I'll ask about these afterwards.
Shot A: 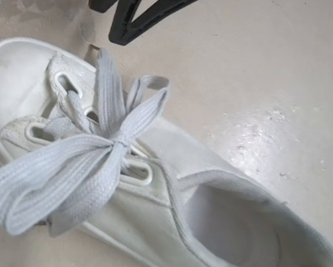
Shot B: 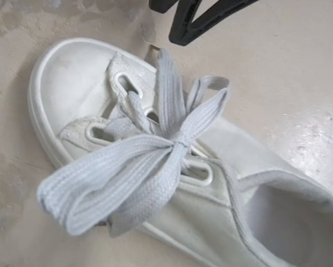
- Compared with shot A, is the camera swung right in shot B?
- no
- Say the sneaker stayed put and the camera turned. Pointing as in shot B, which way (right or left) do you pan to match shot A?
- right
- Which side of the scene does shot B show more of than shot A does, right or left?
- left
